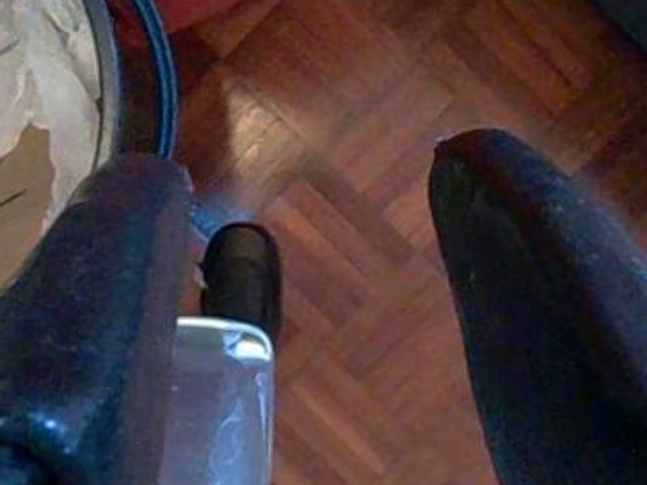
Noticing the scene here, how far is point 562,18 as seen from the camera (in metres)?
0.62

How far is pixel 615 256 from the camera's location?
2.63 inches

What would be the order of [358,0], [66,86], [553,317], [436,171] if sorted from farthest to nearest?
[358,0] > [66,86] > [436,171] > [553,317]

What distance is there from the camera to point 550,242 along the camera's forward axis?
0.07 m

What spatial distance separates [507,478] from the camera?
77mm

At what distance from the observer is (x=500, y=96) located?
2.060 ft

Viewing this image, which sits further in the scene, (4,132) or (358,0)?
(358,0)

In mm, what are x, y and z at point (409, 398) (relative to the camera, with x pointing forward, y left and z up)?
(651, -76, -141)

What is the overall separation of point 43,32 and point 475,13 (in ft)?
1.18

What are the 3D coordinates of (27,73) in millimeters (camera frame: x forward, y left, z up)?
(469, 199, 113)

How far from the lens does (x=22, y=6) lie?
0.45 meters

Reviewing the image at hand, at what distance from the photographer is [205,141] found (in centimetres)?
62.1

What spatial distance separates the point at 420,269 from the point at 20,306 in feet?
1.94

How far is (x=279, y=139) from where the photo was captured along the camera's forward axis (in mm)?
624

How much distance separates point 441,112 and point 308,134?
4.66 inches

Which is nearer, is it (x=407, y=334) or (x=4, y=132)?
(x=4, y=132)

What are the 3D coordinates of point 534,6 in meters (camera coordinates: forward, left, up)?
(0.617, -0.181, 0.204)

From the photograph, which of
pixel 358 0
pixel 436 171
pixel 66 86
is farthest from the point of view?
pixel 358 0

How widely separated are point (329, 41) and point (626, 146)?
0.916 feet

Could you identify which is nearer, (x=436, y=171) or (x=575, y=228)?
(x=575, y=228)

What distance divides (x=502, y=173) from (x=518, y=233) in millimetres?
11

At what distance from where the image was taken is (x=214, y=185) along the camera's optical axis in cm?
62.7
